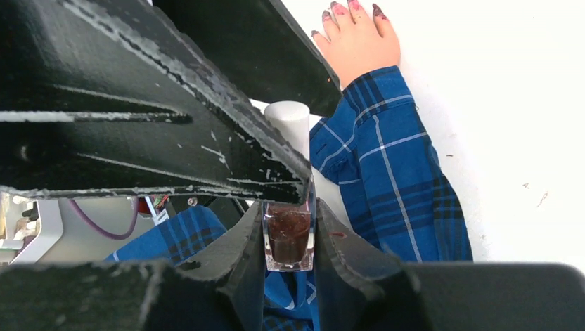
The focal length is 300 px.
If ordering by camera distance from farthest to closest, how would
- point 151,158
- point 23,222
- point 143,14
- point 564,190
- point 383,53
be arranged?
point 23,222, point 383,53, point 564,190, point 151,158, point 143,14

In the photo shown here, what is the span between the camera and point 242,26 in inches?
4.07

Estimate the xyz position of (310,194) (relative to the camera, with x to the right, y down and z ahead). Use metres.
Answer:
(0.007, 0.011, 0.112)

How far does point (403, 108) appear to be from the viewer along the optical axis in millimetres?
291

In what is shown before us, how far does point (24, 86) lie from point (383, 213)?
10.15 inches

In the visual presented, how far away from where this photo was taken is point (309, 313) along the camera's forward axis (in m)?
0.245

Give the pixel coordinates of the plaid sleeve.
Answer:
(389, 173)

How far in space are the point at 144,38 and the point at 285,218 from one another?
0.070m

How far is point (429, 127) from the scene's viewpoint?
323 mm

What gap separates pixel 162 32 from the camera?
63mm

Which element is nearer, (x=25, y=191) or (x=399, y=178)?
(x=25, y=191)

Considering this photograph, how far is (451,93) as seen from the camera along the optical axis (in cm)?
32.4

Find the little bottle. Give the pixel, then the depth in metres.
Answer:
(288, 240), 0.112 metres

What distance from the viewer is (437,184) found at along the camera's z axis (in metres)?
0.268

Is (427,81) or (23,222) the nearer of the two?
(427,81)

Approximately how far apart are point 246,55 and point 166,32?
50 millimetres

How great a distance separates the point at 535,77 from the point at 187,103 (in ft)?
1.154

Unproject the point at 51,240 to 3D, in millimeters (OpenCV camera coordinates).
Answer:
(-439, 137, 548)

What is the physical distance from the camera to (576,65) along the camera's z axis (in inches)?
11.10
